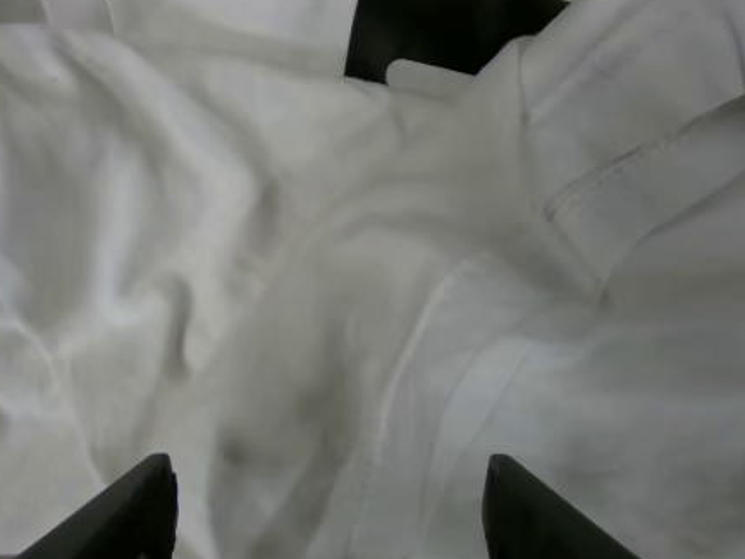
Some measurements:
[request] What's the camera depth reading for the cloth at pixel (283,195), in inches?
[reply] 5 inches
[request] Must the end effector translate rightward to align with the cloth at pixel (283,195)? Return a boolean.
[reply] false
